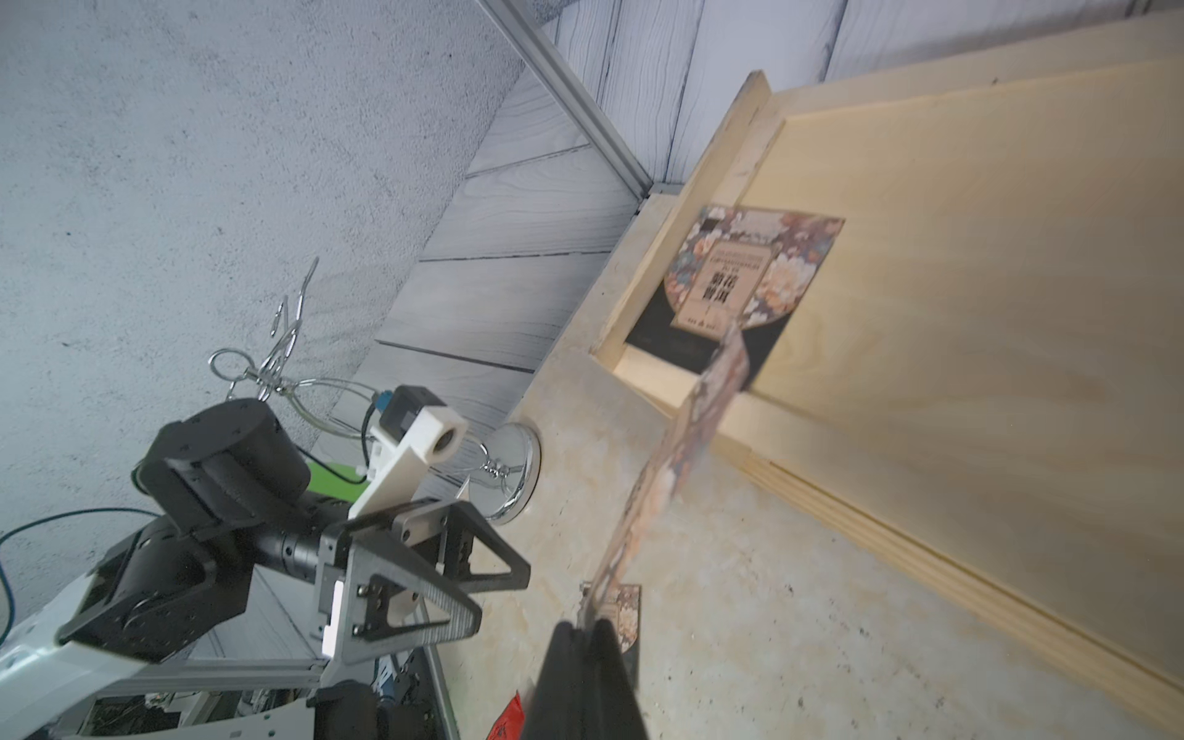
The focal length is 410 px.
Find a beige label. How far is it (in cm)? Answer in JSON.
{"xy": [729, 273], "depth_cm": 21.0}
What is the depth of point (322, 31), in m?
0.461
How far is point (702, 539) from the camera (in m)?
0.396
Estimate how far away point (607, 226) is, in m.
0.691
